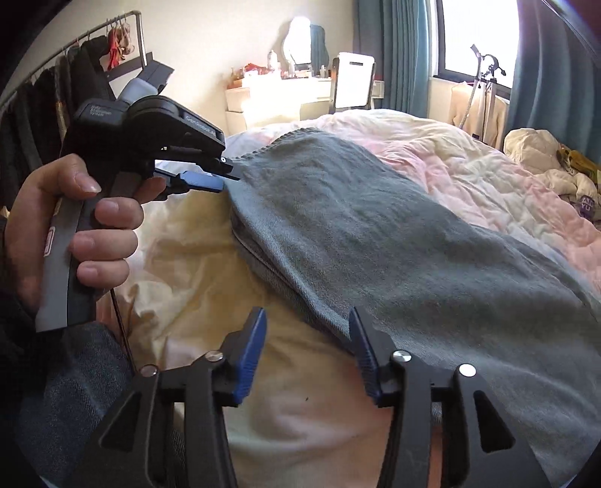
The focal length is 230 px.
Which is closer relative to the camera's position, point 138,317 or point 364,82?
point 138,317

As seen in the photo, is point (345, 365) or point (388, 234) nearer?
point (345, 365)

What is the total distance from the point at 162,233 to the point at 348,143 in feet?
0.98

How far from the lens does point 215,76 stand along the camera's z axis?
3.507 feet

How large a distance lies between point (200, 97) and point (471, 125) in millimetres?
1748

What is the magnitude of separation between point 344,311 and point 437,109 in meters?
1.84

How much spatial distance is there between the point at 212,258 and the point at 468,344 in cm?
24.5

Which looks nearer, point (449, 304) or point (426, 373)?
point (426, 373)

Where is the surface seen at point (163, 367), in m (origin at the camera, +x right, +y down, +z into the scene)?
(-0.122, 0.099, 0.151)

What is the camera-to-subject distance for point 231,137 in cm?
46.6

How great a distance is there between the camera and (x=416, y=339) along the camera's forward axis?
135 millimetres

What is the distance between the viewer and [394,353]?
7.5cm

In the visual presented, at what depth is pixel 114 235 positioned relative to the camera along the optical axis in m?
0.11

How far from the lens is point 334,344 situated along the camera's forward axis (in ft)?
0.50

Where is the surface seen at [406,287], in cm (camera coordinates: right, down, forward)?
(7.7, 2.7, 16.2)

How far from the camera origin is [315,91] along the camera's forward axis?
1.18 m

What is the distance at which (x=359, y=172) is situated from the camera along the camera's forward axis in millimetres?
280
